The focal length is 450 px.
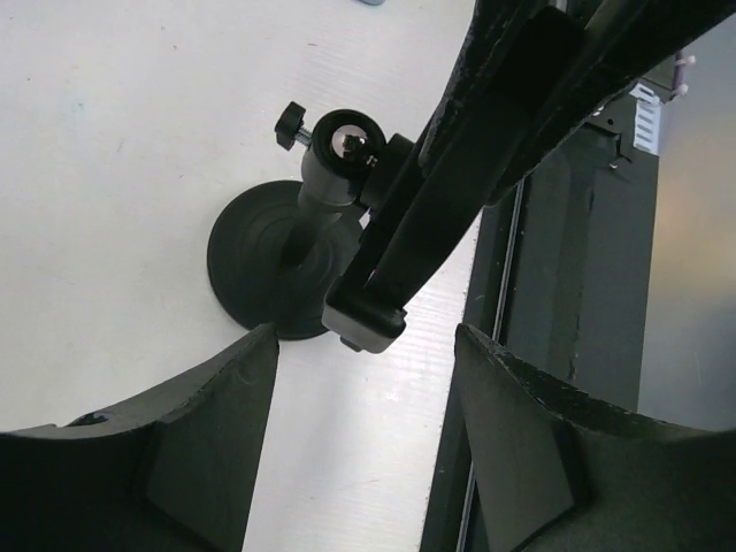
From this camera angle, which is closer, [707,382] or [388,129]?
[388,129]

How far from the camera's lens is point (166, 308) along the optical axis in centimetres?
29.0

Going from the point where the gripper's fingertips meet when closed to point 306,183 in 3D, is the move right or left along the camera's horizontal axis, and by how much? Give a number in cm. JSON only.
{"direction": "left", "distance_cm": 2.4}

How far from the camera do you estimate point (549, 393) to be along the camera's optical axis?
0.088 metres

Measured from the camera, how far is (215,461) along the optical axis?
9.2cm

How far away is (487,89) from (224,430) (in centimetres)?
9.2

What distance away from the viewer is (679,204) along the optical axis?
425 mm

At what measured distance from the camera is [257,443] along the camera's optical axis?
0.410ft

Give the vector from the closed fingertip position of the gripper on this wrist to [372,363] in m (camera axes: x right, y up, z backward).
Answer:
(0.003, -0.040, -0.171)

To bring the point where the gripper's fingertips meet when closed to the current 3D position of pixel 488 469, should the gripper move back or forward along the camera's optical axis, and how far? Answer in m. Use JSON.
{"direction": "back", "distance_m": 0.039}

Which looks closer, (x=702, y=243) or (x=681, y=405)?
(x=681, y=405)

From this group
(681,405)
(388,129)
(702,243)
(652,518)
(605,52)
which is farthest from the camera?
(702,243)

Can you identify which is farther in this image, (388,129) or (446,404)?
(388,129)

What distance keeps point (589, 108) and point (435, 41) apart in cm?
34.1

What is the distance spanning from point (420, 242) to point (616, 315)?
1.102 ft

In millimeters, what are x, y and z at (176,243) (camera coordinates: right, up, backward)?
(-129, 27, -300)

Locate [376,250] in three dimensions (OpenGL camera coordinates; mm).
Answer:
(2, 10, -137)

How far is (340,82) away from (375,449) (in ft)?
0.910

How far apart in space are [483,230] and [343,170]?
228mm

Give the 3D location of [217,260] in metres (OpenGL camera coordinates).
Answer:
(-0.101, 0.015, -0.298)

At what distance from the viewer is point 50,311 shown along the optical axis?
0.272 m

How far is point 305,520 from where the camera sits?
0.290 meters

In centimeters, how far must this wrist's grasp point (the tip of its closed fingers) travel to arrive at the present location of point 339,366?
17.1

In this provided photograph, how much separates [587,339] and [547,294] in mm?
49

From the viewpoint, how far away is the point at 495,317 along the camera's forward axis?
1.166 ft

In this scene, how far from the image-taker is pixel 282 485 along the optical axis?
0.290 meters

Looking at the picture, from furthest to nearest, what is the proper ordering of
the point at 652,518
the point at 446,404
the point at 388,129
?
1. the point at 388,129
2. the point at 446,404
3. the point at 652,518
